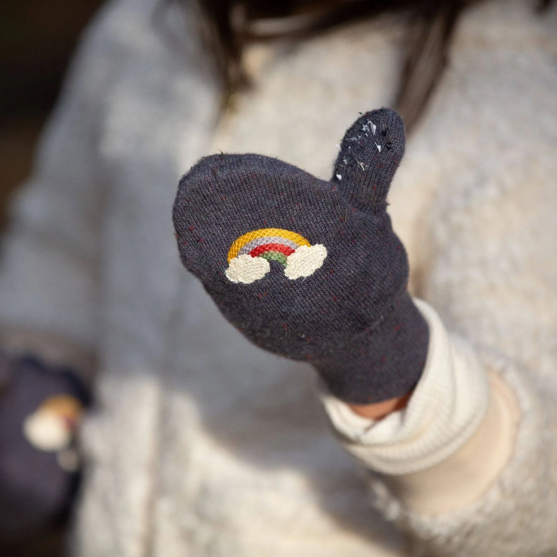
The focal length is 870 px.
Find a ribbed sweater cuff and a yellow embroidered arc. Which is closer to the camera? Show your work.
Ribbed sweater cuff: at (424, 410), depth ~ 54.7 cm
Yellow embroidered arc: at (263, 235), depth ~ 49.5 cm
Compare the depths: 49.5 < 54.7
Closer: yellow embroidered arc
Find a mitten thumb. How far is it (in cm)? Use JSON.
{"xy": [369, 159], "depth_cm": 50.1}
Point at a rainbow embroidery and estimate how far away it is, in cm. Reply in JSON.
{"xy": [272, 249], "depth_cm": 49.5}
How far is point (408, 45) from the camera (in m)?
0.716
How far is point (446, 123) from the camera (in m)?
0.679
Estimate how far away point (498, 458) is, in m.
0.571
